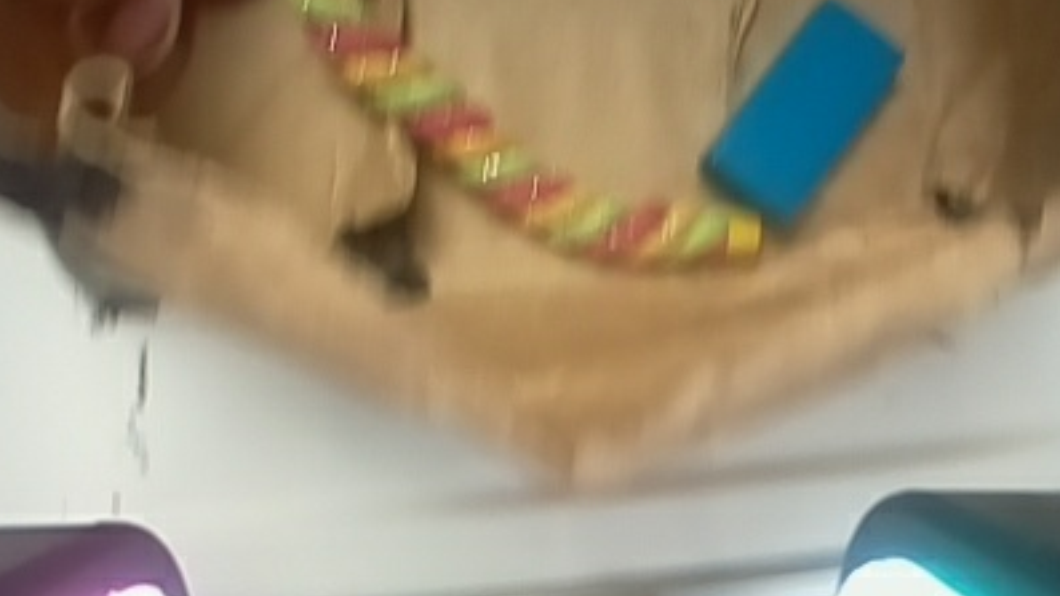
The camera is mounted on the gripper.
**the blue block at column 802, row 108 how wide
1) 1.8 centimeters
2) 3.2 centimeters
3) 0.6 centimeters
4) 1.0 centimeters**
2

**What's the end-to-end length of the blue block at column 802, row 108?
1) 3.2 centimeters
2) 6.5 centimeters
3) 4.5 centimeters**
2

